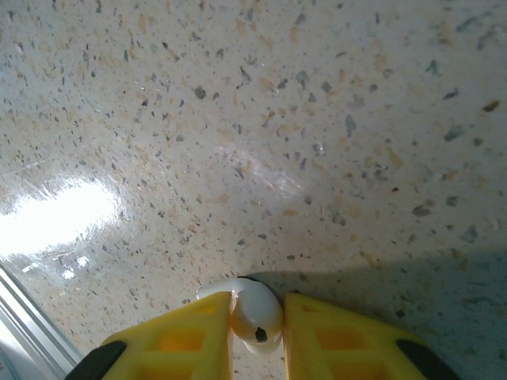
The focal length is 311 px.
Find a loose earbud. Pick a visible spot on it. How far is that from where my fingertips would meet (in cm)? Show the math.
Where the fingertips would meet: at (259, 308), depth ≈ 9.3 cm
Loose earbud: at (255, 313), depth ≈ 8.6 cm
Ahead = object depth - fingertip depth = 8.6 - 9.3 = -0.7 cm
Right of the fingertips ≈ -0.1 cm
Down from the fingertips ≈ -0.1 cm
Total distance = √(ahead² + right² + down²) = √((-0.7)² + (-0.1)² + (-0.1)²) = 0.7 cm
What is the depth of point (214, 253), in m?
0.102
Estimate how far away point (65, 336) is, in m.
0.196
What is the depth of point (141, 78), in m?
0.095
